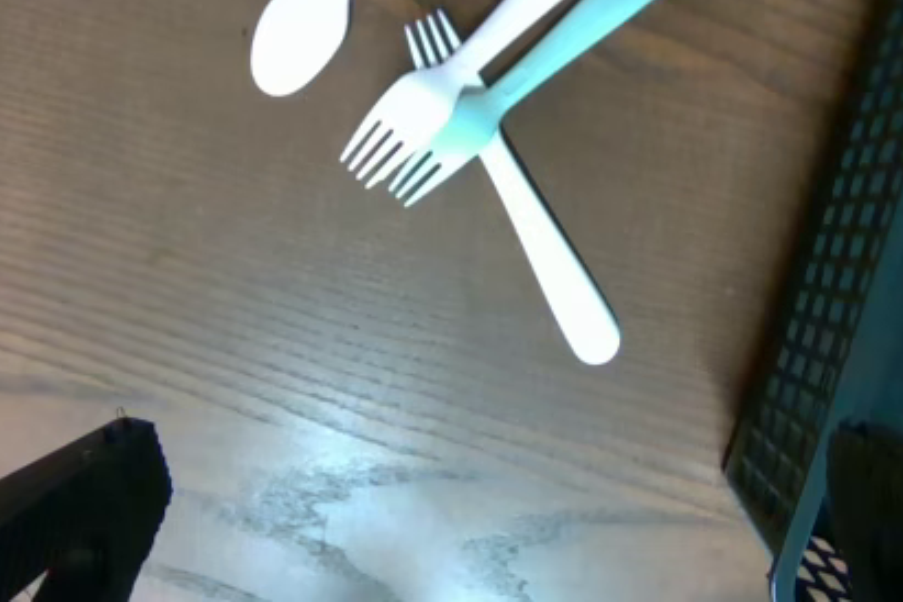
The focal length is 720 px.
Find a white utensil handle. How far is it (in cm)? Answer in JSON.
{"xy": [583, 315], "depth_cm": 30.5}
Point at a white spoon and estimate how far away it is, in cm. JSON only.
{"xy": [299, 31], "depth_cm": 29.5}
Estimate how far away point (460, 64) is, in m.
0.296
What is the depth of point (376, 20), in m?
0.300
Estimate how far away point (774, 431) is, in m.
0.274
